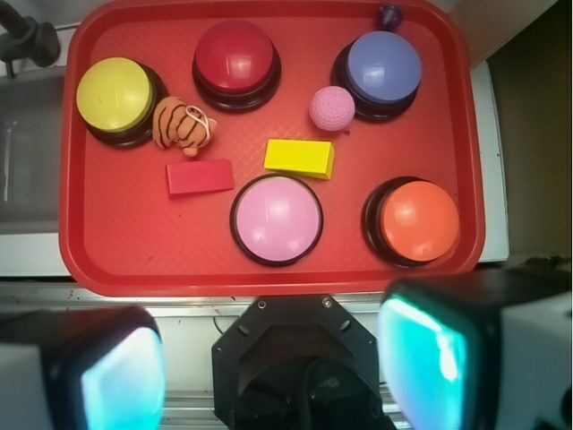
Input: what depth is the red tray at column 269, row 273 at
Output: Its depth is about 29.5 centimeters.
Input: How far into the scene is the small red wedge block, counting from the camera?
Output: It's 29.2 centimeters away.
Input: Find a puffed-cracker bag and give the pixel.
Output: This photo doesn't show any puffed-cracker bag.
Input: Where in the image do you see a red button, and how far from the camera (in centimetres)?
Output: column 235, row 63, 27.2 centimeters
